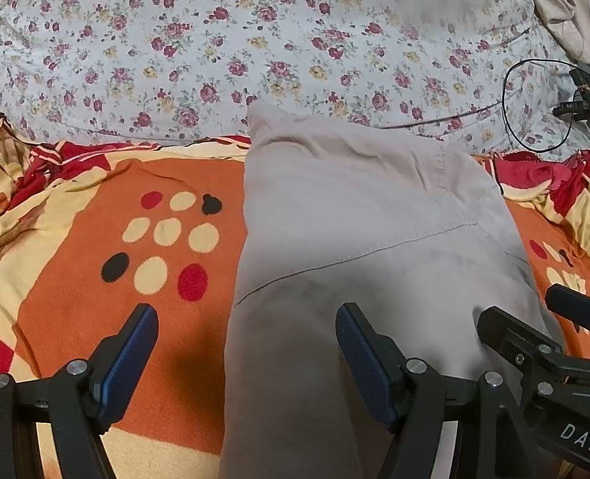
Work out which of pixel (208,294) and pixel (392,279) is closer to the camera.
pixel (392,279)
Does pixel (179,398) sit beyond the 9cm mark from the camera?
yes
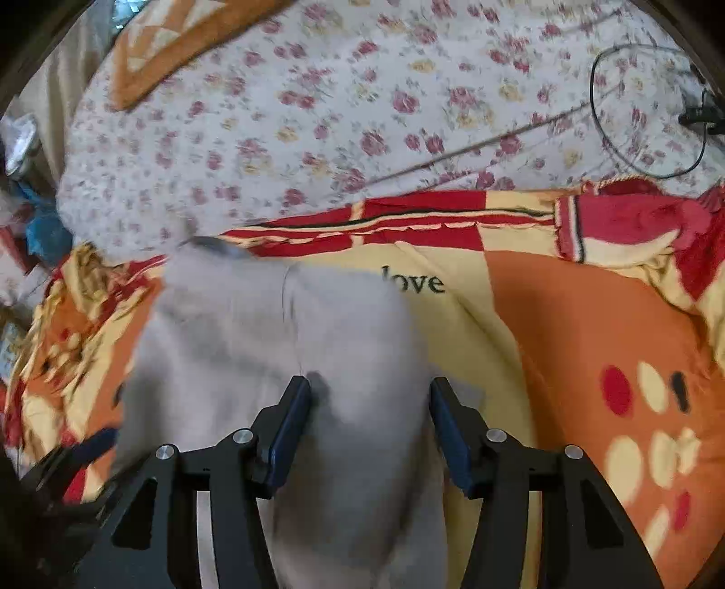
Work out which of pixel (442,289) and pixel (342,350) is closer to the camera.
pixel (342,350)
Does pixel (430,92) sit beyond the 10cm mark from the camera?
yes
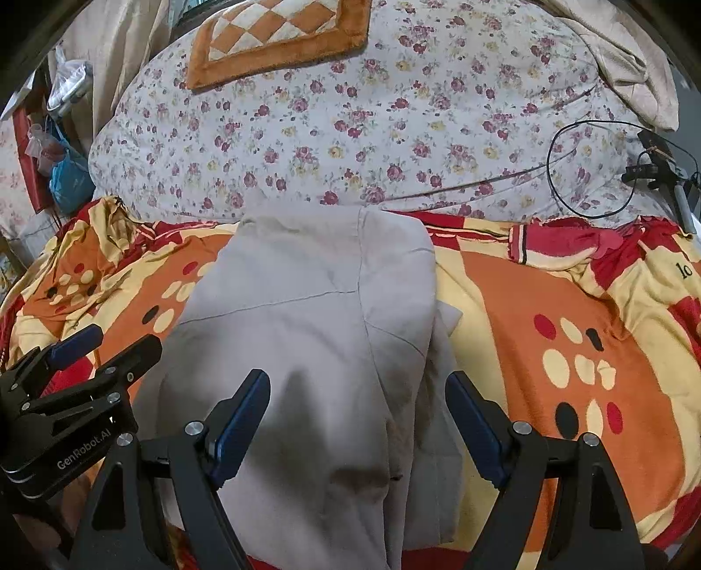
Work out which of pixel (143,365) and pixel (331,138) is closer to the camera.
pixel (143,365)
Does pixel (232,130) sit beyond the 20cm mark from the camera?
yes
